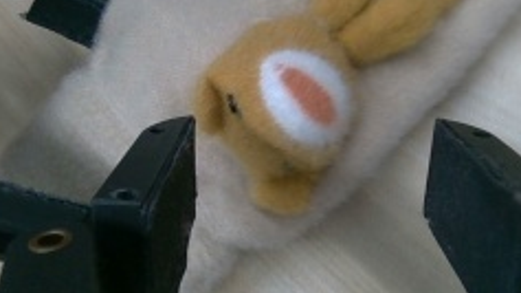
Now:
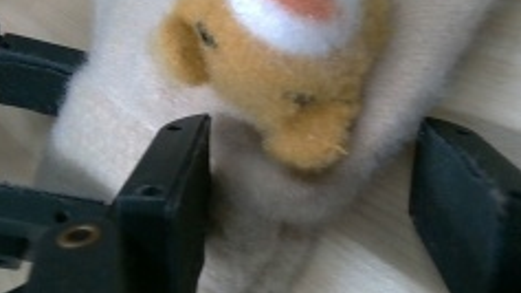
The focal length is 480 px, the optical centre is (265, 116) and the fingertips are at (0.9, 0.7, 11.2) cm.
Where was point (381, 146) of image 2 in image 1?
[329, 203]
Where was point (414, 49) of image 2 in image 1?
[364, 142]
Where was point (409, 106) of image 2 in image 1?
[352, 180]
